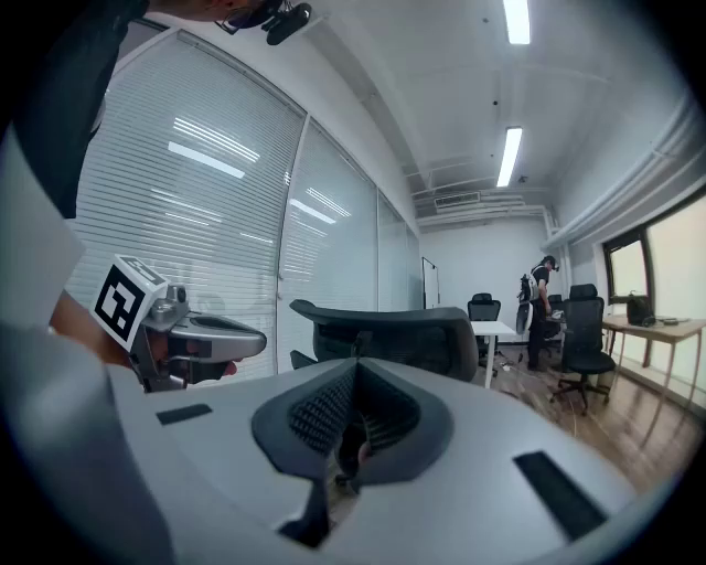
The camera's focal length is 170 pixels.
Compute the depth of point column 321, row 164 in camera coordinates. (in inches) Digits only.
45.5
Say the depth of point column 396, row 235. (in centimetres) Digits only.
235.0
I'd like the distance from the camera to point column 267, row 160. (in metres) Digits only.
0.767
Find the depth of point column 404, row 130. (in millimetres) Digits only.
2025
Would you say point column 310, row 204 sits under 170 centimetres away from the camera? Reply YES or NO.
YES
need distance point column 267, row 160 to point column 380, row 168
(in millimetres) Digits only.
1791
